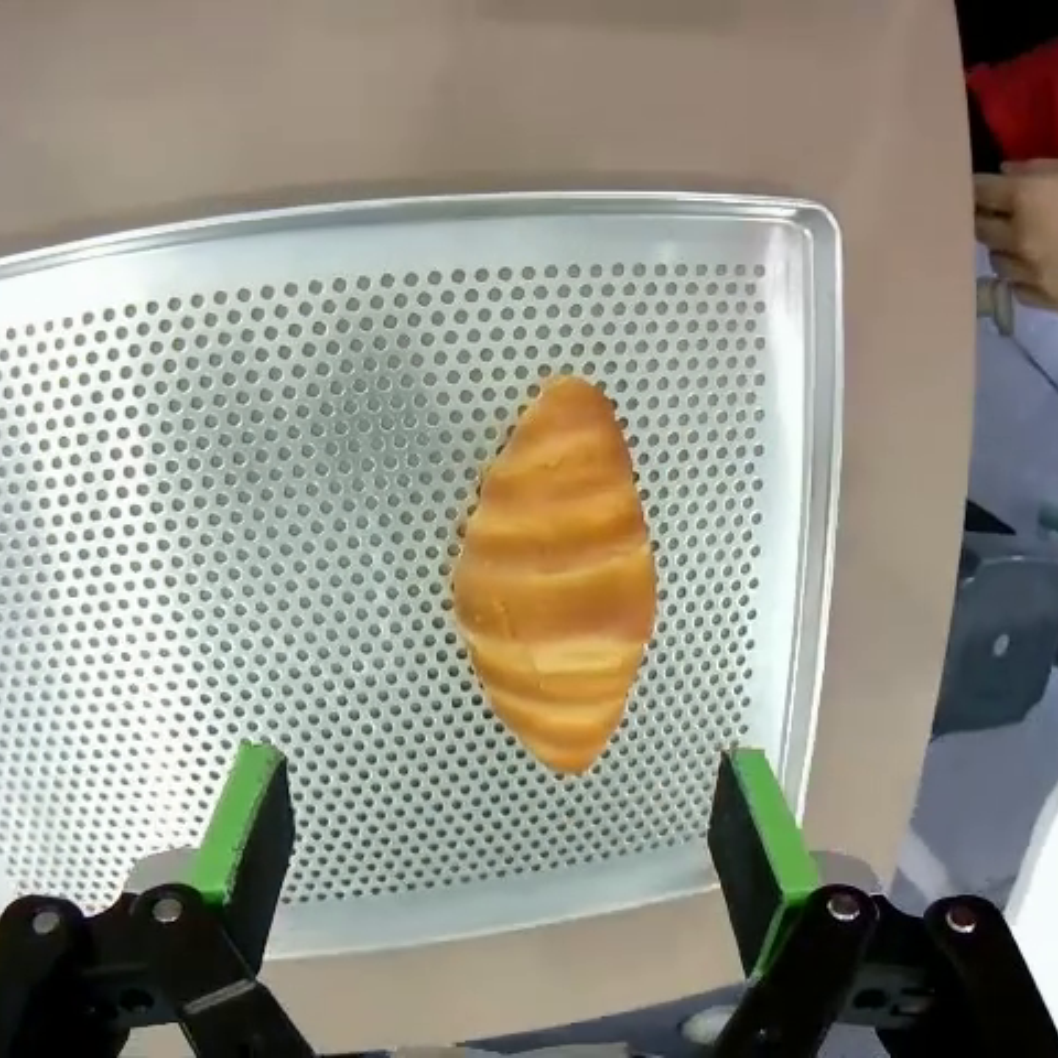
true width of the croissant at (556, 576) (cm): 6.8
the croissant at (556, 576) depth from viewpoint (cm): 25.4
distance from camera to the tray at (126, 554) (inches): 10.7
